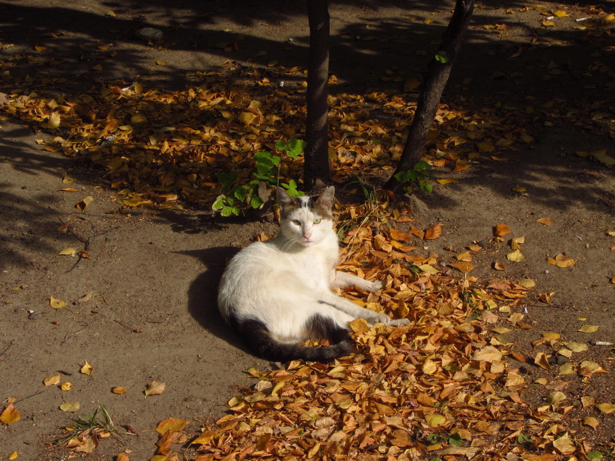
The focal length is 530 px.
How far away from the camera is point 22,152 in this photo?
621cm

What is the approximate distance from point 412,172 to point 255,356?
2262 millimetres

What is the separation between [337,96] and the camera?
23.8 feet

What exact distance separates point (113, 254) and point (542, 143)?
4.66 m

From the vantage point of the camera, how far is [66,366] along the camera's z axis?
12.2 ft

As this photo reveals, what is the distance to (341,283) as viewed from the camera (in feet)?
14.9

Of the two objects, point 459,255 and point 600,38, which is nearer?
point 459,255

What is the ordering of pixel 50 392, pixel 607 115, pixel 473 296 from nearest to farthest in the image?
pixel 50 392
pixel 473 296
pixel 607 115

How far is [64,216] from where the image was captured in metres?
5.21

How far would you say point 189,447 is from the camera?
316 centimetres

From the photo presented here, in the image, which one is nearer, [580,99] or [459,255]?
[459,255]

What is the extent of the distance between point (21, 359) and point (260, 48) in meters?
6.33

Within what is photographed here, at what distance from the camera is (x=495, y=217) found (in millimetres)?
5016

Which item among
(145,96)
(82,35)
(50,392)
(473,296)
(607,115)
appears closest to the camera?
(50,392)

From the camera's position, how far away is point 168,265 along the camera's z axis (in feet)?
15.5

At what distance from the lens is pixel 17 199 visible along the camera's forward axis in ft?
17.3

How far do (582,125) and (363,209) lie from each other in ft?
9.47

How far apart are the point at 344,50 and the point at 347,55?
152mm

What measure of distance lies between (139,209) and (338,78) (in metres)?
3.81

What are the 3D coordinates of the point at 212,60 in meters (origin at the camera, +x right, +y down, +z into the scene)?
(-1.51, -2.69, 8.34)

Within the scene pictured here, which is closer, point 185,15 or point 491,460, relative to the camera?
point 491,460

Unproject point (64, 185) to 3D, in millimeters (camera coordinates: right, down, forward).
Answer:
(-2632, -487, 5703)

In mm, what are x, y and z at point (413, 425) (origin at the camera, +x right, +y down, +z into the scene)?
(643, 1177, 3182)
